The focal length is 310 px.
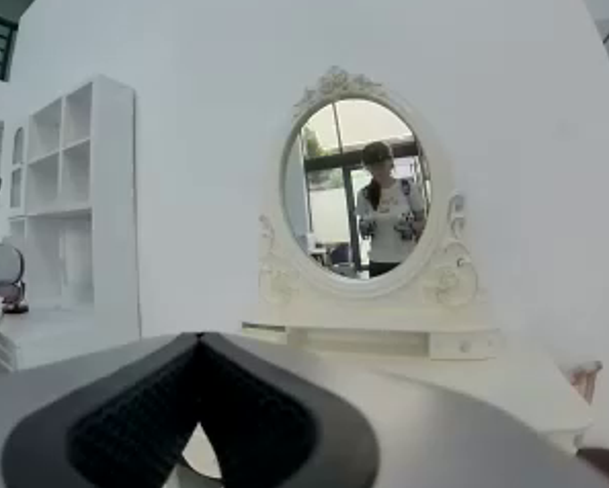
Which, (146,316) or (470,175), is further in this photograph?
(146,316)

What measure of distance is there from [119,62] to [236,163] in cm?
105.9

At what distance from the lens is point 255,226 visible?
3.623 feet

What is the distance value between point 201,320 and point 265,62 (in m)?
1.057

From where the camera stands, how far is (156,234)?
129.2 centimetres

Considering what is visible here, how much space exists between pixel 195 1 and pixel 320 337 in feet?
5.030

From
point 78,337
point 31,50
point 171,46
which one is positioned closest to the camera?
point 78,337

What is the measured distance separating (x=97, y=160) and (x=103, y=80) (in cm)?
41.6

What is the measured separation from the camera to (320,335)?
3.255ft

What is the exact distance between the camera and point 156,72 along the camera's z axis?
1.230 m

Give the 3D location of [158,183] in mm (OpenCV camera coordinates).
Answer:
(-646, -262, 1270)

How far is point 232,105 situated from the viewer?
3.599 feet

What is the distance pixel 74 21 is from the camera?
1.501 metres

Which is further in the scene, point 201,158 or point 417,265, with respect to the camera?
point 201,158

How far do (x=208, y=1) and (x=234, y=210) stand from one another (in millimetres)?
1003

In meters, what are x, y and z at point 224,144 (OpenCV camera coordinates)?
(-0.295, -0.379, 1.122)

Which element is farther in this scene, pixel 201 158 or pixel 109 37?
pixel 109 37

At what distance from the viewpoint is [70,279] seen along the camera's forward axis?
1.544 metres

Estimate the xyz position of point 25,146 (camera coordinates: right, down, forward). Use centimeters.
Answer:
(-160.4, -52.2, 125.7)

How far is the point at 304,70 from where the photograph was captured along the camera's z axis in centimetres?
99.0

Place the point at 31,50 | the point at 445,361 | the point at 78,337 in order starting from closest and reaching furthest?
1. the point at 445,361
2. the point at 78,337
3. the point at 31,50

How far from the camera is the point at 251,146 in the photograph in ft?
3.559

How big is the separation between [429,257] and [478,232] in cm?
14.9
